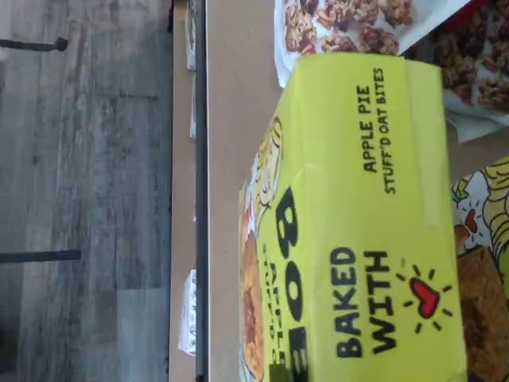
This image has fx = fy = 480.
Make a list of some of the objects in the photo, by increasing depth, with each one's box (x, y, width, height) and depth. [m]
granola bag: [452, 157, 57, 225]; 0.248 m
granola bag: [274, 0, 194, 88]; 0.282 m
granola bag: [416, 0, 93, 138]; 0.294 m
white box: [178, 269, 18, 87]; 0.728 m

